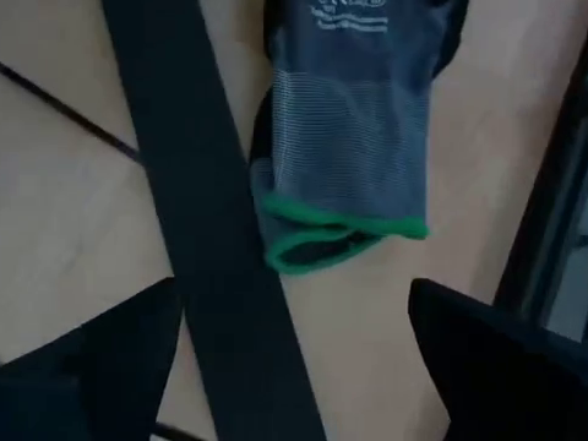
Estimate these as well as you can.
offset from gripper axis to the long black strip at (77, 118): Left 10.8 cm and up 3.2 cm.
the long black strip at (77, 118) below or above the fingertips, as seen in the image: Above.
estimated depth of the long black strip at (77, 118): 21.7 cm.
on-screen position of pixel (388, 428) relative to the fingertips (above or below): Below.
